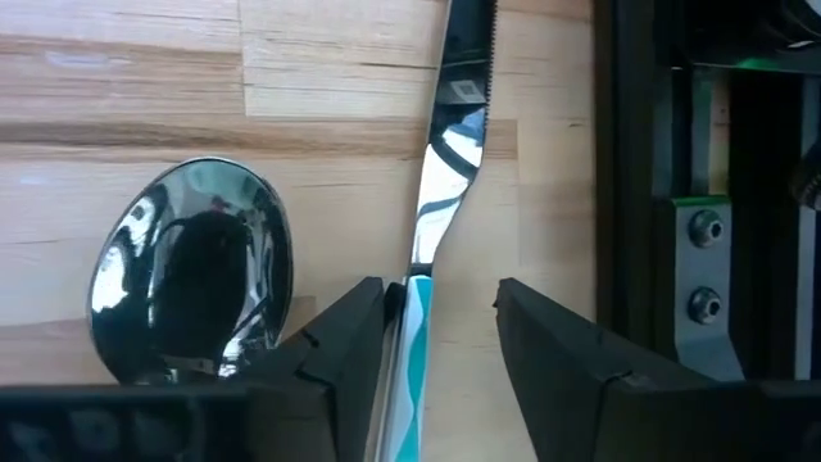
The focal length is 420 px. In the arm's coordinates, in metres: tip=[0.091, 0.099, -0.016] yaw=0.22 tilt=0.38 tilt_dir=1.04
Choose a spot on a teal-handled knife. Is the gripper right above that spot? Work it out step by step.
Teal-handled knife: at (448, 168)
Where the gripper would land: (444, 299)
Gap right in the picture ≈ 0.000 m
Gap up in the picture ≈ 0.035 m
Picture right, in the arm's axes = (cos(yaw), sin(yaw)) = (cos(0.22), sin(0.22)) = (0.976, 0.218)
Picture up, in the arm's axes = (-sin(yaw), cos(yaw)) = (-0.218, 0.976)
Move = gap right × picture right + gap up × picture up = 0.000 × (0.976, 0.218) + 0.035 × (-0.218, 0.976) = (-0.008, 0.034) m
Target = tip + move = (0.091, 0.099) + (-0.008, 0.034) = (0.083, 0.133) m
Distance to move = √((-0.008)² + 0.034²) = 0.035 m
Lined up (within 0.02 m)? 0.035 ≥ 0.02, so no
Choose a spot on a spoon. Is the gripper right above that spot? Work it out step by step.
Spoon: at (194, 271)
Where the gripper would land: (444, 299)
Gap right in the picture ≈ -0.059 m
Gap up in the picture ≈ 0.012 m
Picture right, in the arm's axes = (cos(yaw), sin(yaw)) = (cos(0.22), sin(0.22)) = (0.976, 0.218)
Picture up, in the arm's axes = (-sin(yaw), cos(yaw)) = (-0.218, 0.976)
Move = gap right × picture right + gap up × picture up = -0.059 × (0.976, 0.218) + 0.012 × (-0.218, 0.976) = (-0.060, -0.001) m
Target = tip + move = (0.091, 0.099) + (-0.060, -0.001) = (0.031, 0.098) m
Distance to move = √((-0.060)² + (-0.001)²) = 0.060 m
Lined up (within 0.02 m)? 0.060 ≥ 0.02, so no
